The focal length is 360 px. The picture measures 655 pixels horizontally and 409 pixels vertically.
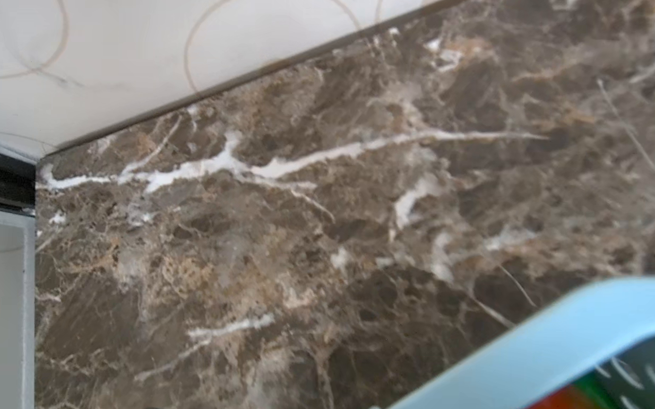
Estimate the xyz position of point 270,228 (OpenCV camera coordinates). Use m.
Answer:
(-0.029, 0.011, 0.174)

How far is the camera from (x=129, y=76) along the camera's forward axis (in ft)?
0.642

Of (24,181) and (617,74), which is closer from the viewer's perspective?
(617,74)

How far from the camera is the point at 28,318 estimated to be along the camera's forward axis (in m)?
0.251

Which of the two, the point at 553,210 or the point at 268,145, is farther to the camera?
the point at 268,145

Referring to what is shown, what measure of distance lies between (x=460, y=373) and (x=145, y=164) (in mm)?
192

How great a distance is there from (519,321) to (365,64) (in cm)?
12.7

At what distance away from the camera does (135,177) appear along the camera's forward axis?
20.1 centimetres

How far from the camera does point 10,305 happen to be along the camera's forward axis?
24.4cm

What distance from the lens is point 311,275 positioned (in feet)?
0.540

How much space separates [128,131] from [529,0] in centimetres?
21.8

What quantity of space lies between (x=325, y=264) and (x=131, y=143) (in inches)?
5.43

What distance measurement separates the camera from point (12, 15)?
151mm

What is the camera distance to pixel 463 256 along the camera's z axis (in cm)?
15.1

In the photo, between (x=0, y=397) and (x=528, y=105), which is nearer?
(x=528, y=105)

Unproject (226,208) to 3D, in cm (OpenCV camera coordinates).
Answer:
(-5.3, 0.2, 18.2)

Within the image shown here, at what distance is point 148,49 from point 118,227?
0.093 meters

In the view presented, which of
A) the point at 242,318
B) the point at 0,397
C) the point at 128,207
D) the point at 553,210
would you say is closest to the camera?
the point at 553,210

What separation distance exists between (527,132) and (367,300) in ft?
0.305

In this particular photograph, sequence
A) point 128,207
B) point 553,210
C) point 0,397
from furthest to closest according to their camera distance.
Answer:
point 0,397
point 128,207
point 553,210

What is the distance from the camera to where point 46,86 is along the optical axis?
190mm

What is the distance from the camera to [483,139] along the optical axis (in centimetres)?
16.0

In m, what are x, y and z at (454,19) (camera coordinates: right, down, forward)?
(0.058, -0.080, 0.175)
